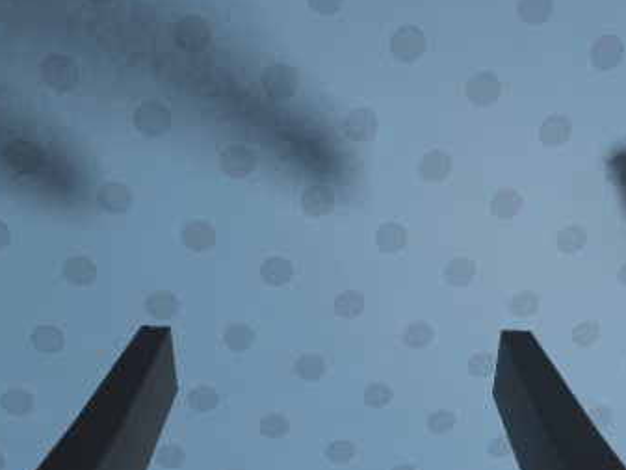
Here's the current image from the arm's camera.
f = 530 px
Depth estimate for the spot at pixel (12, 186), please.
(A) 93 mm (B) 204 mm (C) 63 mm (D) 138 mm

D

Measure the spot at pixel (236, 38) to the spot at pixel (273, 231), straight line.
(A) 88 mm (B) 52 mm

B

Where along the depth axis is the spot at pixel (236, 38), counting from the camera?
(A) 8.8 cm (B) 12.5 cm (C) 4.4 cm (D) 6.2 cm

B

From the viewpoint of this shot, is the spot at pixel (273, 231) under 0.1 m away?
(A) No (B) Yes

A

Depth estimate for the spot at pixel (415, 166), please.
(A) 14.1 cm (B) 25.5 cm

A

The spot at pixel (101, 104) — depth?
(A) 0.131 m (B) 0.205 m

A

